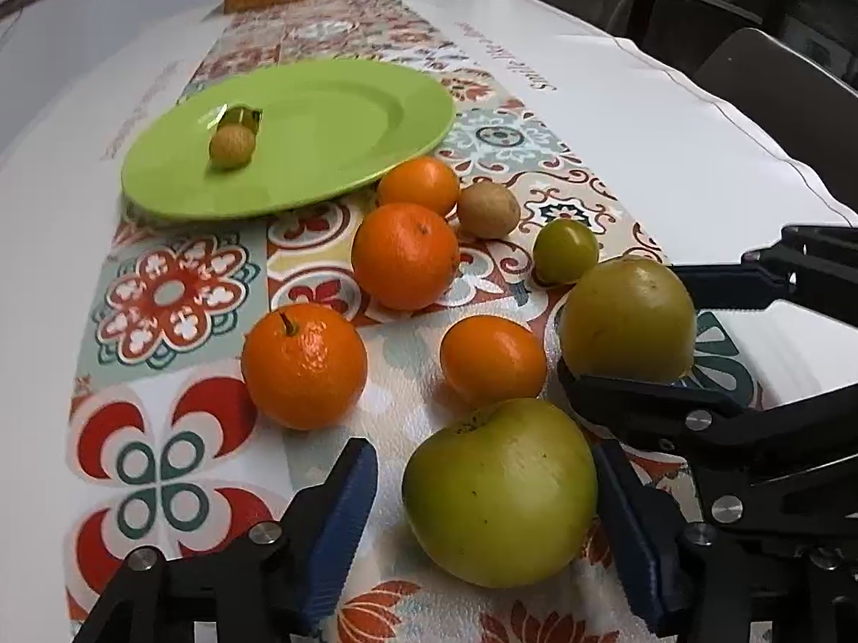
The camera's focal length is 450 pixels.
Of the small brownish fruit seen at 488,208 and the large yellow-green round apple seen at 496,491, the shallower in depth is the large yellow-green round apple.
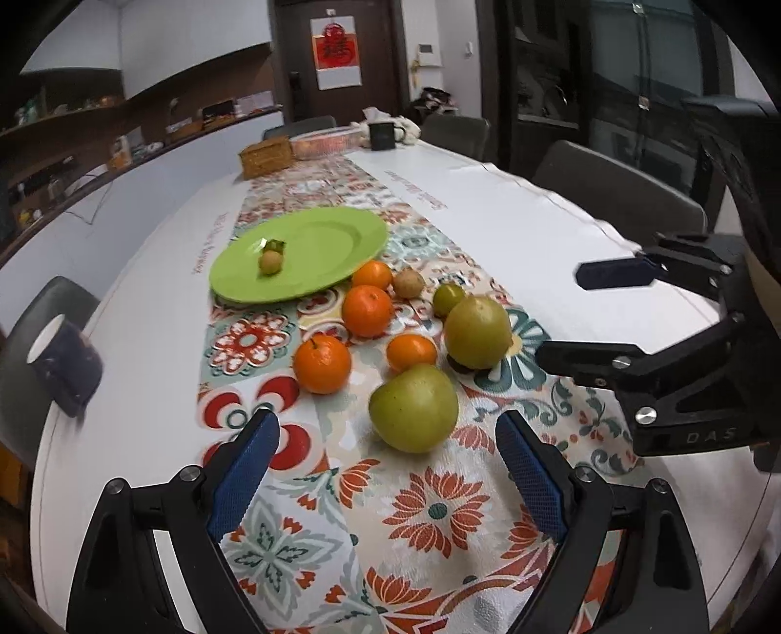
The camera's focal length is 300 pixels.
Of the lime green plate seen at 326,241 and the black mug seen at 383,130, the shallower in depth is the lime green plate.
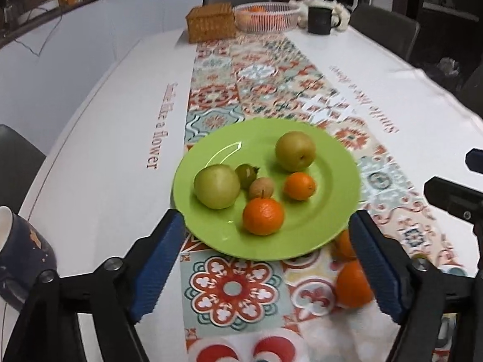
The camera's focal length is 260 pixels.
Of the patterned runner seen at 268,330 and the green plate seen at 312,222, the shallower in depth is the patterned runner.
